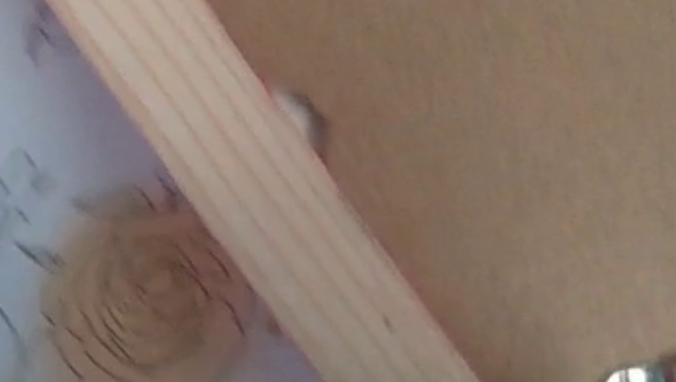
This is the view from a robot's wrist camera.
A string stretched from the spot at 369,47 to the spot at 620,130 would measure 3.7 cm.
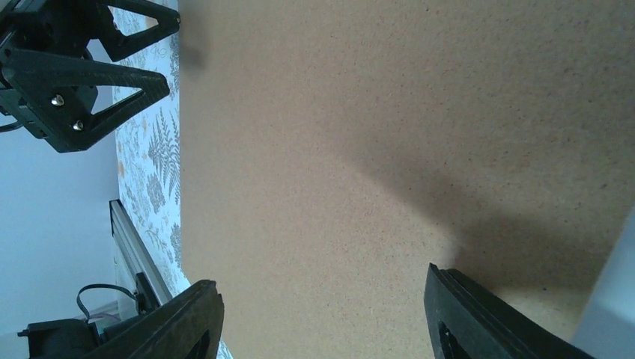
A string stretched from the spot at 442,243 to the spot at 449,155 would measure 2.9 cm.
